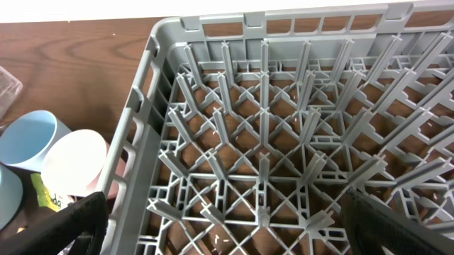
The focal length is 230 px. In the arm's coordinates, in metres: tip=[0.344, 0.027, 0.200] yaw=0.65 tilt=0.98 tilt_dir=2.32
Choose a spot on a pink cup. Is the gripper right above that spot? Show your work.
Pink cup: pixel (74, 159)
Where the gripper would land: (249, 246)
Error right in the picture ≈ -0.192 m
Error up in the picture ≈ 0.083 m
Picture right, in the arm's axes = (cos(yaw), sin(yaw)) = (cos(0.65), sin(0.65)) = (0.796, 0.605)
Picture up, in the arm's axes = (-sin(yaw), cos(yaw)) = (-0.605, 0.796)
Move = error right * picture right + error up * picture up = -0.192 * (0.796, 0.605) + 0.083 * (-0.605, 0.796) = (-0.203, -0.050) m
Goal = tip + move = (0.344, 0.027) + (-0.203, -0.050) = (0.141, -0.023) m
Length of the move = sqrt((-0.203)^2 + (-0.050)^2) = 0.209 m
Lined up (within 0.02 m)? 0.209 >= 0.02, so no
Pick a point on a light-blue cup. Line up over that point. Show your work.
Light-blue cup: pixel (32, 134)
Where the gripper would land: (249, 246)
Error right in the picture ≈ -0.287 m
Error up in the picture ≈ 0.130 m
Picture right, in the arm's axes = (cos(yaw), sin(yaw)) = (cos(0.65), sin(0.65)) = (0.796, 0.605)
Picture up, in the arm's axes = (-sin(yaw), cos(yaw)) = (-0.605, 0.796)
Move = error right * picture right + error up * picture up = -0.287 * (0.796, 0.605) + 0.130 * (-0.605, 0.796) = (-0.307, -0.070) m
Goal = tip + move = (0.344, 0.027) + (-0.307, -0.070) = (0.037, -0.043) m
Length of the move = sqrt((-0.307)^2 + (-0.070)^2) = 0.315 m
Lined up to begin with (within 0.02 m)? 0.315 >= 0.02, so no
